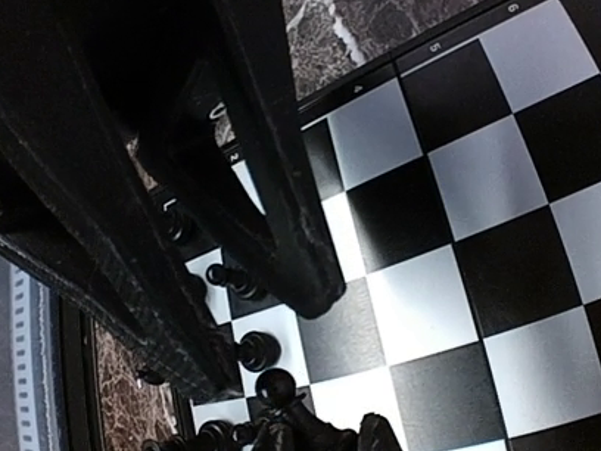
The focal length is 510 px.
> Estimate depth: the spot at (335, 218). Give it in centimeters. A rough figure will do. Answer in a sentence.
The estimated depth of the spot at (335, 218) from the camera is 18cm.
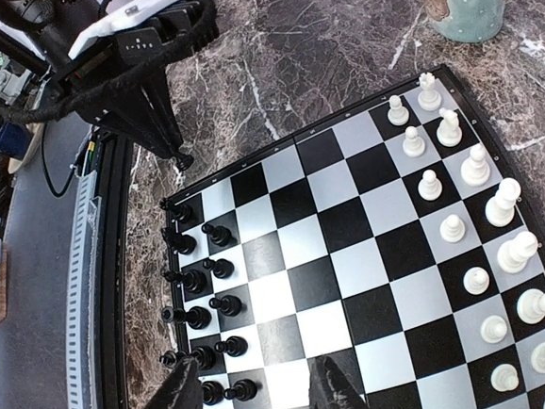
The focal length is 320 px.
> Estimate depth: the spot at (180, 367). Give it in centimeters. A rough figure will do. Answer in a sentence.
The estimated depth of the spot at (180, 367) from the camera is 8cm.
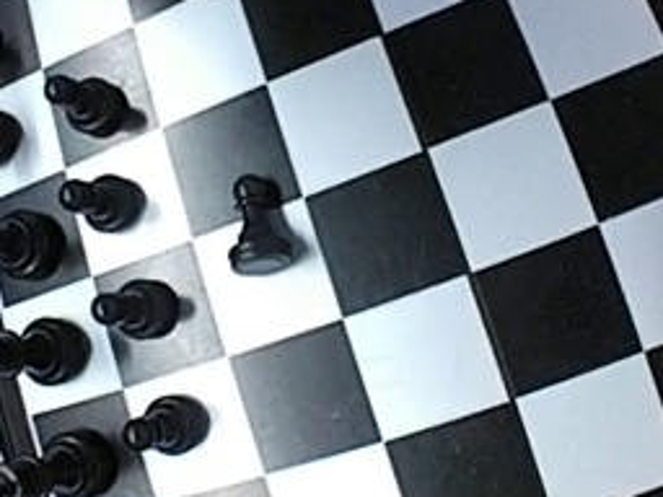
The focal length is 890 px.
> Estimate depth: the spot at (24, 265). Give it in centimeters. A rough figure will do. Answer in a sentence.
The estimated depth of the spot at (24, 265) from the camera is 23cm.
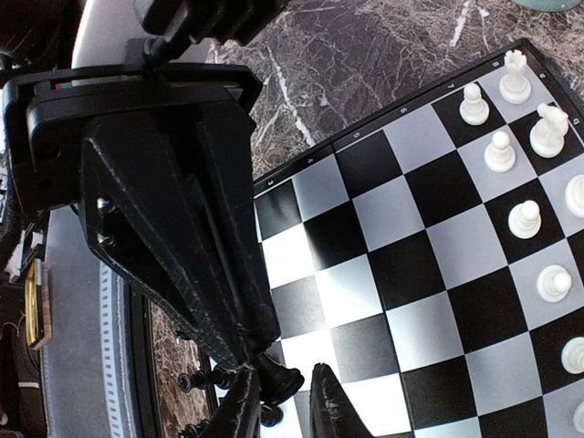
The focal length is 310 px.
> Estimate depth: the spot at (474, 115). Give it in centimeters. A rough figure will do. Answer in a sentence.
The estimated depth of the spot at (474, 115) from the camera is 13cm.
